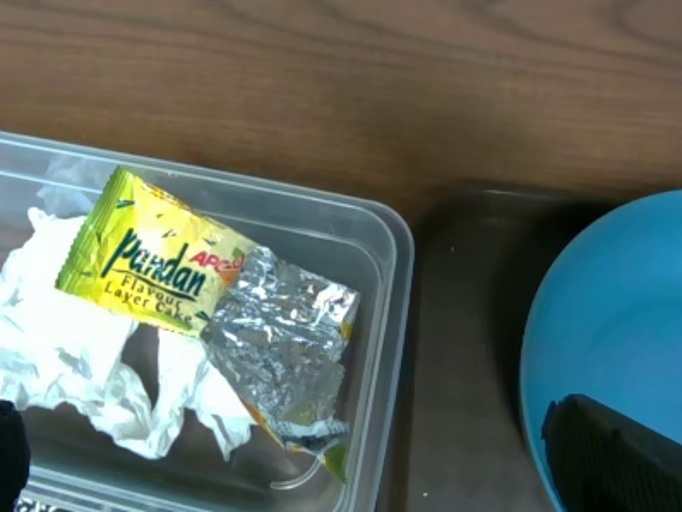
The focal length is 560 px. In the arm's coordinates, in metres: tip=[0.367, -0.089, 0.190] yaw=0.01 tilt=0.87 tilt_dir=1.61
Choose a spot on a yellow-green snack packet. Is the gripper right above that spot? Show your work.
Yellow-green snack packet: pixel (153, 264)
Going straight down, the gripper lands at: (289, 454)
Gap right in the picture: about -0.060 m
Gap up in the picture: about 0.077 m
Picture right, in the arm's axes = (cos(yaw), sin(yaw)) = (cos(0.01), sin(0.01)) = (1.000, 0.010)
Picture up, in the arm's axes = (-sin(yaw), cos(yaw)) = (-0.010, 1.000)
Move = gap right * picture right + gap up * picture up = -0.060 * (1.000, 0.010) + 0.077 * (-0.010, 1.000) = (-0.061, 0.076) m
Goal = tip + move = (0.367, -0.089) + (-0.061, 0.076) = (0.306, -0.013) m
Distance to move = sqrt((-0.061)^2 + 0.076^2) = 0.097 m
Lined up (within 0.02 m)? 0.097 >= 0.02, so no
